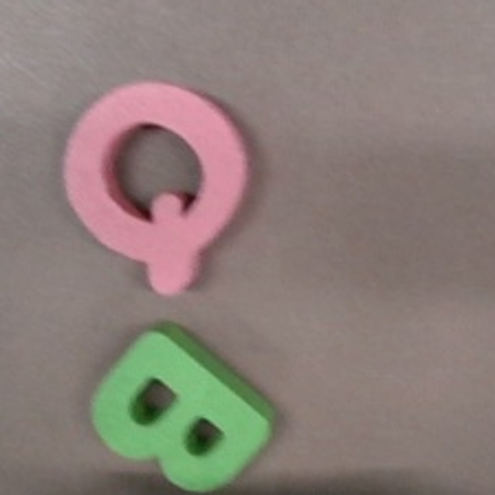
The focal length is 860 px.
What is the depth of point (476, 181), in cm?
16.4
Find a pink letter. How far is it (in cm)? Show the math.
Pixel: (168, 243)
Edges: (100, 241), (218, 108)
Apparent span = √((218 − 100)² + (241 − 108)²) = 178 px
Real span ≈ 3.3 cm
Distance = focal length × real span / apparent span = 860 × 3.3 / 178 = 15.9 cm
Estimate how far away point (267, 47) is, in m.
0.160
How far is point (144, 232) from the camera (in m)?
0.158
